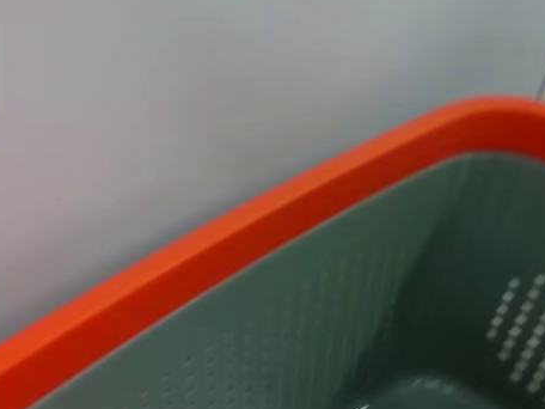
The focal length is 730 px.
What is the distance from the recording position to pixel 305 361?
1.094 ft

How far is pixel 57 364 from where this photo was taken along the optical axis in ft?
0.71

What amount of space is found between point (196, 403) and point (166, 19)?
5.86 inches

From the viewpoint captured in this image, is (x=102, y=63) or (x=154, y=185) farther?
(x=154, y=185)

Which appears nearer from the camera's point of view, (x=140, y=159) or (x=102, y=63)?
(x=102, y=63)

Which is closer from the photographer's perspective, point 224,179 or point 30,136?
point 30,136

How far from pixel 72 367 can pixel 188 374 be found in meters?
0.06

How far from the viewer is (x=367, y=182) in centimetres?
28.3

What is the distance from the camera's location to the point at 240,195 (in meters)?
0.30

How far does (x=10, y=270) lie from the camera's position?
235 millimetres

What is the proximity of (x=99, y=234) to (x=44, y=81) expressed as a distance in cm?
6.6

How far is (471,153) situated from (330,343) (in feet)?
0.36

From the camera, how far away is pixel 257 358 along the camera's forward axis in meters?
0.30

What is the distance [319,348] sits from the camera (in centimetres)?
33.6

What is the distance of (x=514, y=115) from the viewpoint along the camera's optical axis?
1.000 feet

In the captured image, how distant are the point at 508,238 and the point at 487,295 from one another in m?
0.04

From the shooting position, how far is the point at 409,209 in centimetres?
31.5

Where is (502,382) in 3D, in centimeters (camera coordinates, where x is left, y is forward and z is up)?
(-12.5, 39.2, -9.7)

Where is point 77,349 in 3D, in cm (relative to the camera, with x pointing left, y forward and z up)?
(5.9, 21.9, -4.4)

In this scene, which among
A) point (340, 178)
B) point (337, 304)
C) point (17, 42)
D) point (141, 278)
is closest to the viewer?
point (17, 42)

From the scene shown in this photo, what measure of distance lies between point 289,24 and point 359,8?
0.04 metres

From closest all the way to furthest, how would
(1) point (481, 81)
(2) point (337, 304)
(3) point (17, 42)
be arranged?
(3) point (17, 42), (2) point (337, 304), (1) point (481, 81)

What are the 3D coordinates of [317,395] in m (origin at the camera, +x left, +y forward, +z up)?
(-0.023, 0.365, -0.097)
